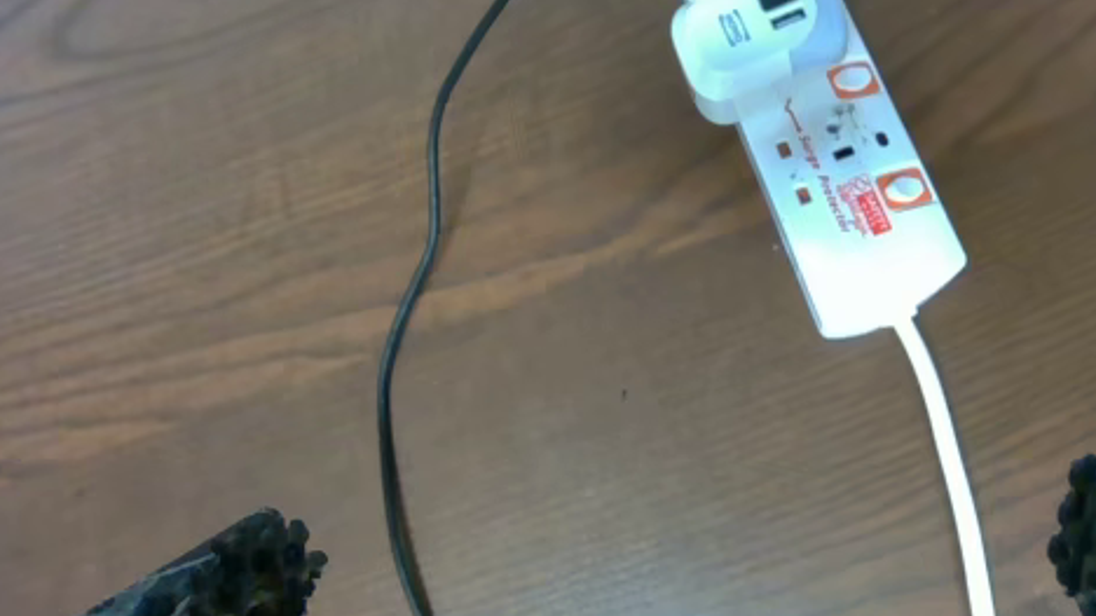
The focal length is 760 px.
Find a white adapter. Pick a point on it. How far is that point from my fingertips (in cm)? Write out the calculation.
Where the fingertips would meet: at (649, 557), depth ≈ 9.5 cm
White adapter: at (781, 69), depth ≈ 30.5 cm
Forward = object depth − fingertip depth = 30.5 − 9.5 = 21.0 cm
Right of the fingertips ≈ 5.2 cm
Down from the fingertips ≈ -11.8 cm
Straight-line distance = √(forward² + right² + down²) = √(21.0² + 5.2² + (-11.8)²) = 24.6 cm
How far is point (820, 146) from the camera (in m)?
0.324
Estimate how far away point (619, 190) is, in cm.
35.9
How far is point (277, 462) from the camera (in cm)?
35.3
